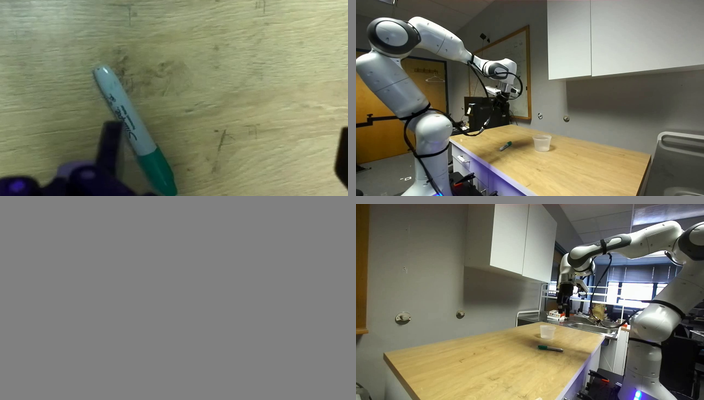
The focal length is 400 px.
Prompt: What's the depth of the grey marker located at 138,136 in this frame?
(A) 22.1 cm
(B) 35.8 cm
Response: (B) 35.8 cm

Prompt: Which object, pixel 106,177 or pixel 15,149, has more distance to the camera?
(A) pixel 106,177
(B) pixel 15,149
Response: (B) pixel 15,149

Prompt: What distance separates pixel 192,195 from the camera?
(A) 14.3 cm
(B) 40.3 cm
(C) 24.0 cm
(D) 8.5 cm
Response: (B) 40.3 cm

Prompt: Looking at this photo, what's the depth of the green cap located at 158,172?
(A) 37.3 cm
(B) 56.4 cm
(C) 24.7 cm
(D) 16.3 cm
Response: (A) 37.3 cm

